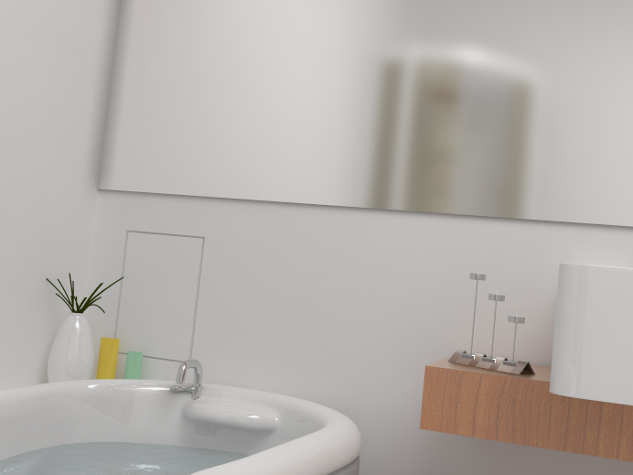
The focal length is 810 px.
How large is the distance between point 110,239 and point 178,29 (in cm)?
61

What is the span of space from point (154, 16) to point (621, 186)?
1.33 metres

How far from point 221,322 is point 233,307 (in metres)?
0.05

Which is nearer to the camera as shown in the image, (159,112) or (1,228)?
(1,228)

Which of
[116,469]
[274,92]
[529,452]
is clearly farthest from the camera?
[274,92]

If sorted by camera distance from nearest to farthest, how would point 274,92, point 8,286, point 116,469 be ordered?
point 116,469 < point 8,286 < point 274,92

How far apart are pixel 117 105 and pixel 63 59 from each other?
0.74ft

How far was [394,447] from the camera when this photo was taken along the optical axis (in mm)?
1953

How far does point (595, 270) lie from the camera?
132 centimetres

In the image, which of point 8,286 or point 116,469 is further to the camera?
point 8,286

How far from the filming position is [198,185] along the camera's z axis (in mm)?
2174

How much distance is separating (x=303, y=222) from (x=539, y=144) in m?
0.62

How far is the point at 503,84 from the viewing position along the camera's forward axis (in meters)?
1.93

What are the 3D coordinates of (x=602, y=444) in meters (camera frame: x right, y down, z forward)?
(0.52, 0.38, 1.47)

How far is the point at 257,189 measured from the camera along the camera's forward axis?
2.12 metres

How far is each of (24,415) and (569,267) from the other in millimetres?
1124

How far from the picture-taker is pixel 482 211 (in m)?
1.92

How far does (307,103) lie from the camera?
6.85ft

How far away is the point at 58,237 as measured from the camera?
213cm

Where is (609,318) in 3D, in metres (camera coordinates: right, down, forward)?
(0.47, 0.13, 1.30)

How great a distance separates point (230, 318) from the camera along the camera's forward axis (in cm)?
212

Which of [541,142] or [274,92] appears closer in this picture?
[541,142]

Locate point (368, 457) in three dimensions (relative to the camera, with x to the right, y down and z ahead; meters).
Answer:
(0.13, 0.53, 1.97)
